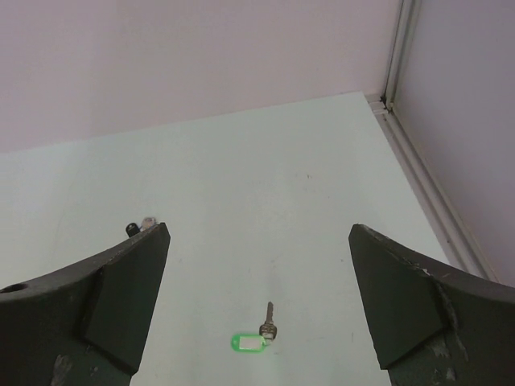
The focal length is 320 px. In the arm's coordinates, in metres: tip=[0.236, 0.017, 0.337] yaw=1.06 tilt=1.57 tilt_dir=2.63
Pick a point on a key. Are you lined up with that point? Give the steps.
Key: at (267, 330)
Spot straight below the gripper: (300, 368)
Offset right in the picture: about -0.041 m
Offset up in the picture: about 0.049 m
Picture right, in the arm's axes = (cos(yaw), sin(yaw)) = (cos(1.06), sin(1.06)) = (0.489, 0.872)
Picture up, in the arm's axes = (-sin(yaw), cos(yaw)) = (-0.872, 0.489)
Move = offset right * picture right + offset up * picture up = -0.041 * (0.489, 0.872) + 0.049 * (-0.872, 0.489) = (-0.063, -0.012) m
New position = tip + move = (0.236, 0.017) + (-0.063, -0.012) = (0.173, 0.005) m
Distance to move = sqrt((-0.063)^2 + (-0.012)^2) = 0.064 m
Lined up (within 0.02 m)? 0.064 >= 0.02, so no
